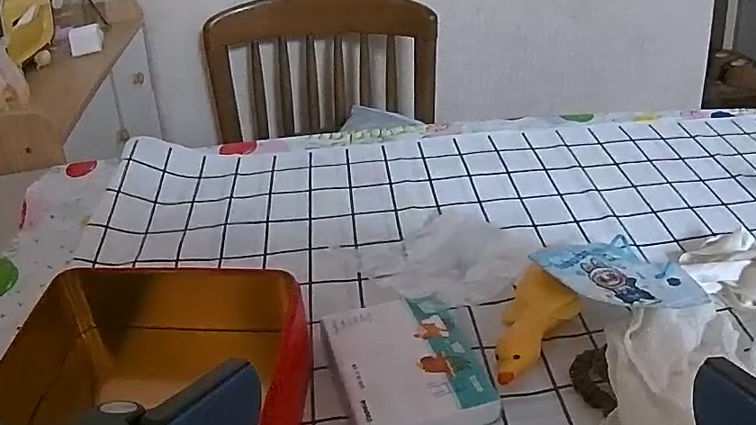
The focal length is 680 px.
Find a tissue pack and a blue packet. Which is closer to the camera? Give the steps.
Tissue pack: pixel (412, 381), depth ≈ 38.9 cm
Blue packet: pixel (612, 271), depth ≈ 45.0 cm
Compare the depths: 38.9 < 45.0
Answer: tissue pack
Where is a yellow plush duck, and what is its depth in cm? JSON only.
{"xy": [542, 303], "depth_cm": 44.7}
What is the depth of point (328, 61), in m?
1.27
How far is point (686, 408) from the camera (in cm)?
33.4
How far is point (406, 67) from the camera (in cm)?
127.0
